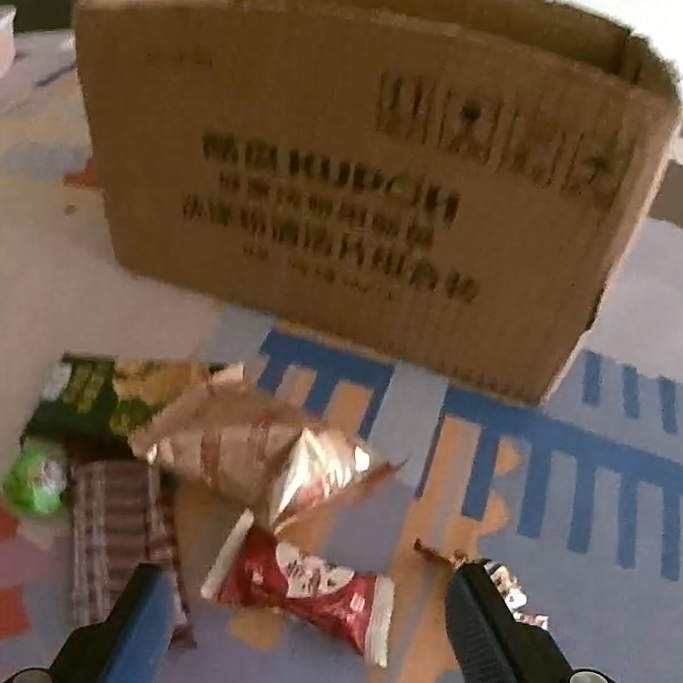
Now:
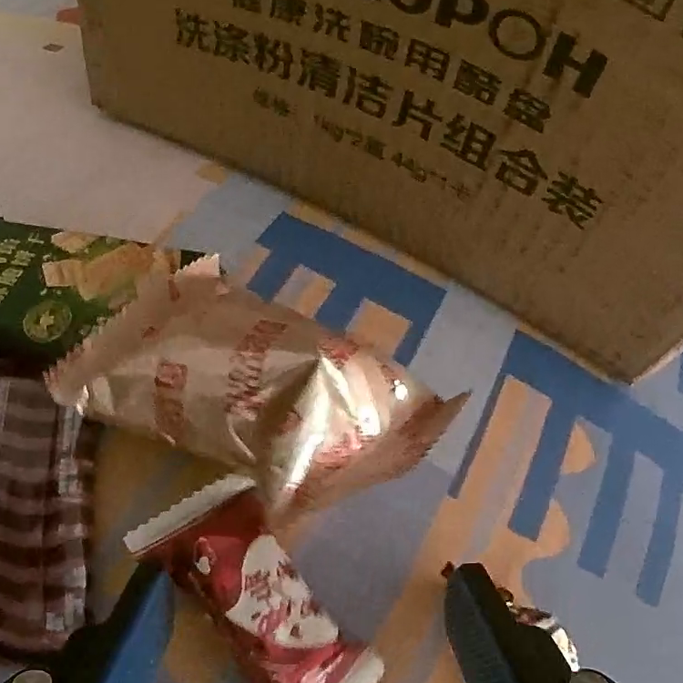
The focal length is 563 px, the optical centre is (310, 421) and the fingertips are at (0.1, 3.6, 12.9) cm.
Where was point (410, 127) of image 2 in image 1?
[349, 259]
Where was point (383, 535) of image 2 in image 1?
[373, 530]
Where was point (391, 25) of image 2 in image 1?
[326, 195]
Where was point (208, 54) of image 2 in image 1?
[206, 222]
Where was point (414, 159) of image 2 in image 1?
[356, 280]
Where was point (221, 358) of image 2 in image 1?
[242, 430]
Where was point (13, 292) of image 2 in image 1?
[96, 404]
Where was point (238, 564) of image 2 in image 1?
[276, 567]
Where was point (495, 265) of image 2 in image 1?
[424, 342]
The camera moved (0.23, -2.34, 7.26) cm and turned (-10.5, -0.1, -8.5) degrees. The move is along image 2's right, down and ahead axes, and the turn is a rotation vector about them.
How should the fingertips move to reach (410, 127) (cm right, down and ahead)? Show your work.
Match in image 1: (349, 259)
Lens distortion: too large to triangulate
Depth by eye ≈ 13.4 cm
Right of the camera ≈ 2.7 cm
Down from the camera ≈ -7.9 cm
From the fingertips = (right, down, depth) − fingertips = (2.7, -7.9, 13.4) − (0.1, 3.6, 12.9) = (2.6, -11.5, 0.5) cm
Between the fingers? no
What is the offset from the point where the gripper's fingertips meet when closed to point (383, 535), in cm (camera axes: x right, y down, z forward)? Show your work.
Match in image 1: (373, 530)
Lens distortion: small
Without the rotation = (373, 530) rotated by (10.5, 0.1, 8.5) degrees = (364, 434)
Parallax in y = 434 − 535 = -101 px
Pixels from centre = 434 − 421 = 13 px
Depth = (focal length × move down − pixels from centre × move ahead) ÷ parallax = (563 × (-2.34) − 13 × 7.26) ÷ (-101) = (-1317.42 − 94.38) ÷ (-101) = -1411.8 ÷ (-101) = 14.0 cm
Right of the camera = (x − centre x) × depth ÷ focal length = (383 − 310) × 14.0 ÷ 563 = 1.8 cm
Down from the camera = (y − centre y) × depth ÷ focal length = (535 − 421) × 14.0 ÷ 563 = 2.8 cm
From the fingertips = (right, down, depth) − fingertips = (1.8, 2.8, 14.0) − (0.1, 3.6, 12.9) = (1.7, -0.8, 1.1) cm
Between the fingers? maybe
